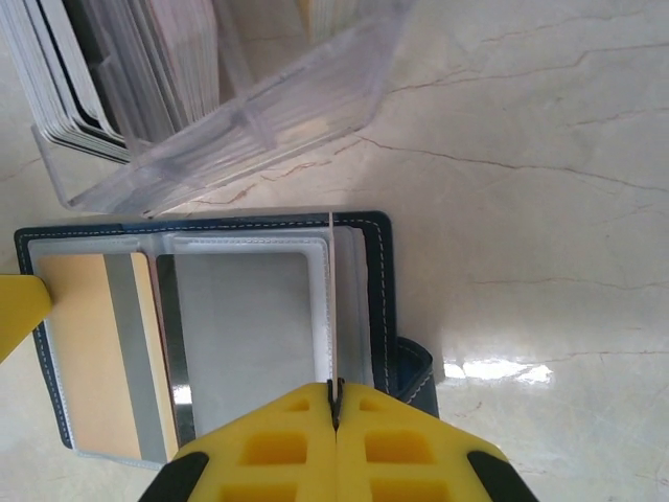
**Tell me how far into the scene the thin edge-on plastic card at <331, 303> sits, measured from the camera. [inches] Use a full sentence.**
The depth of the thin edge-on plastic card at <331, 303> is 4.9 inches.

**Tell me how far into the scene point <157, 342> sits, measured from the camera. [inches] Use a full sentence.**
The depth of point <157, 342> is 6.0 inches.

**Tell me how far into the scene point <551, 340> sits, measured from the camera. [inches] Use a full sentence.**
The depth of point <551, 340> is 4.7 inches.

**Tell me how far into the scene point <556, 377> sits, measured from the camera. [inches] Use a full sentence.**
The depth of point <556, 377> is 4.8 inches.

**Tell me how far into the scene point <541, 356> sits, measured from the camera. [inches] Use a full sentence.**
The depth of point <541, 356> is 4.8 inches.

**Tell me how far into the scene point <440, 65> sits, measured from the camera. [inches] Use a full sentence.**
The depth of point <440, 65> is 4.5 inches.

